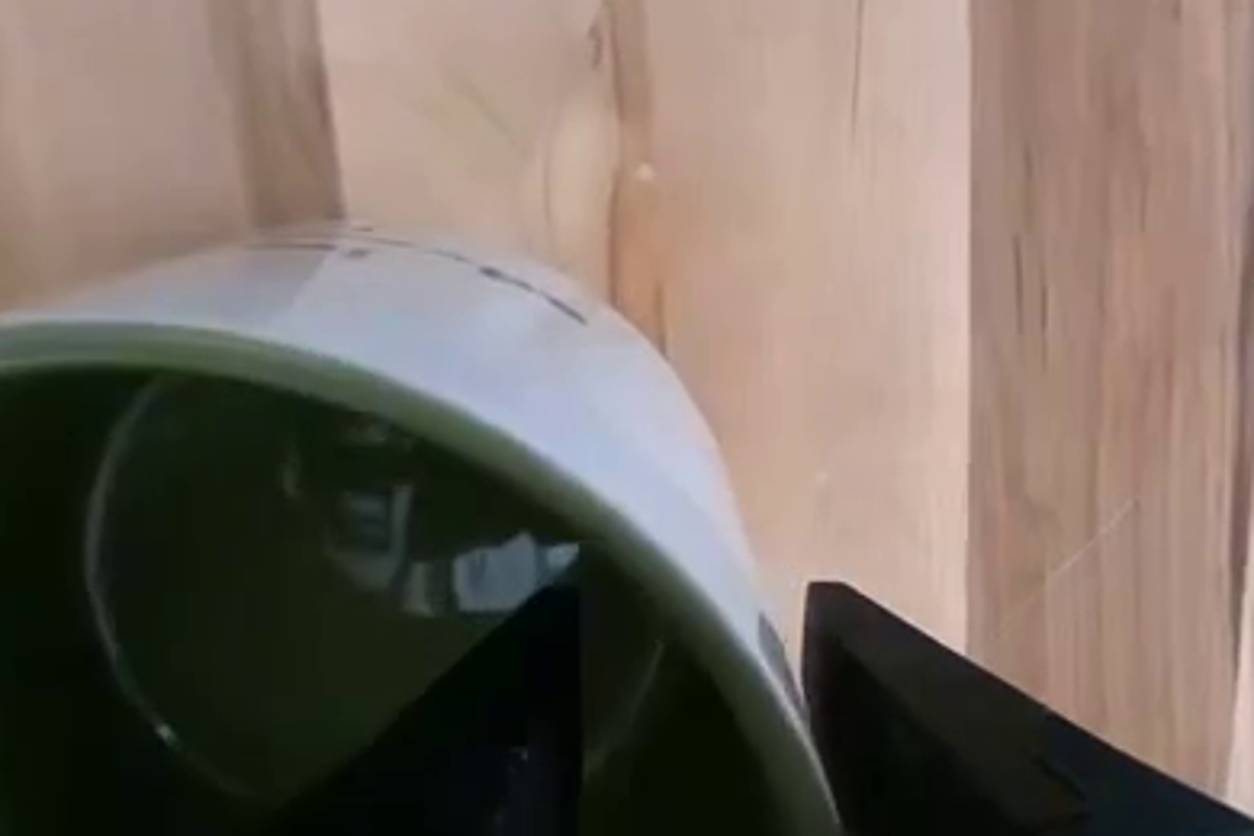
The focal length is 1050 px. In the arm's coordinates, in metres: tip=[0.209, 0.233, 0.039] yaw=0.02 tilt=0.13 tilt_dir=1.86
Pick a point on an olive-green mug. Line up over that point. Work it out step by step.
Olive-green mug: at (194, 545)
Going straight down, the gripper lands at: (682, 500)
Gap right in the image ≈ -0.069 m
Gap up in the image ≈ -0.003 m
Image right, in the arm's axes = (cos(yaw), sin(yaw)) = (cos(0.02), sin(0.02)) = (1.000, 0.020)
Image up, in the arm's axes = (-sin(yaw), cos(yaw)) = (-0.020, 1.000)
Move = gap right × image right + gap up × image up = -0.069 × (1.000, 0.020) + (-0.003) × (-0.020, 1.000) = (-0.069, -0.004) m
New position = tip + move = (0.209, 0.233) + (-0.069, -0.004) = (0.140, 0.229) m
Distance to move = √((-0.069)² + (-0.004)²) = 0.069 m
Lined up to begin with (within 0.02 m)? 0.069 ≥ 0.02, so no
